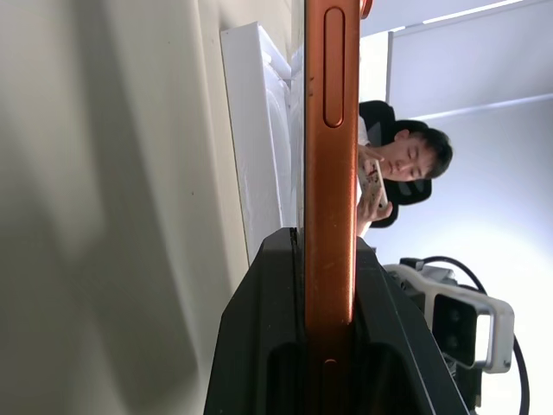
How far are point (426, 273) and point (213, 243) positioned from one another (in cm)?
20.0

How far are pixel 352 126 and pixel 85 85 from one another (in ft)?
0.23

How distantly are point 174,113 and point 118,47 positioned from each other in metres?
0.03

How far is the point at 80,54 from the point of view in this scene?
0.09 m

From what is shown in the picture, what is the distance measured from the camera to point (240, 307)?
0.07 metres

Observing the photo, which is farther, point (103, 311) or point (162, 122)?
point (162, 122)

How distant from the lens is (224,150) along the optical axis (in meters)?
0.18

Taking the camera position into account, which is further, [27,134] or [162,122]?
[162,122]

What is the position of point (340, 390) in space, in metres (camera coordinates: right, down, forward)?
(0.011, 0.032, 0.061)

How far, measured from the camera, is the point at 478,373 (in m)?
0.23

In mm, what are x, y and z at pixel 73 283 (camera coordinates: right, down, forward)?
(-46, 17, 77)

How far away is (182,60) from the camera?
0.455 feet

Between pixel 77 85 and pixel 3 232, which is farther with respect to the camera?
pixel 77 85

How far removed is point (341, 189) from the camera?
0.06m

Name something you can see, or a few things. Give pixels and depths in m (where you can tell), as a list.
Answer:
- phone (330, 173): 0.061 m
- person (392, 169)

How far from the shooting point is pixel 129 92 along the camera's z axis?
0.10m

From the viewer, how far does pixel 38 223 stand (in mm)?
70

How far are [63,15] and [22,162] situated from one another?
0.04 metres
